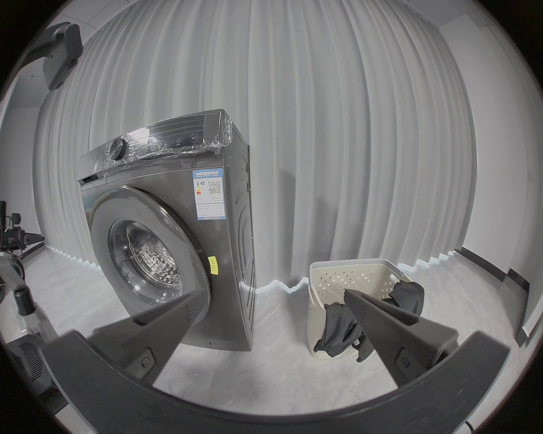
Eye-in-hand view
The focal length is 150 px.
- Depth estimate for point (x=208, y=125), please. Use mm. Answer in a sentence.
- From the lens, point (x=208, y=125) is about 258 mm away.
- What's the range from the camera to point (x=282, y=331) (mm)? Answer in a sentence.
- Point (x=282, y=331) appears at a camera distance of 600 mm.
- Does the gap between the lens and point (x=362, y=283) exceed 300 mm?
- Yep.
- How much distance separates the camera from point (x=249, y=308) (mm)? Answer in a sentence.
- The depth of point (x=249, y=308) is 536 mm.
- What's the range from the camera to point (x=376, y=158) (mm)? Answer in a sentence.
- The distance from the camera to point (x=376, y=158) is 660 mm.
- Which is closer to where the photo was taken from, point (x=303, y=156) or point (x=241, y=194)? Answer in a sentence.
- Of point (x=303, y=156) and point (x=241, y=194), nearest the camera position is point (x=241, y=194).
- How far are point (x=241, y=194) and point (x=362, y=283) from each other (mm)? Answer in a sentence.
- The actual distance between point (x=241, y=194) and point (x=362, y=283) is close to 661 mm.
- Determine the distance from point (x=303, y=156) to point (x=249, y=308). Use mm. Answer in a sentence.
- In the real scene, point (x=303, y=156) and point (x=249, y=308) are separated by 721 mm, point to point.
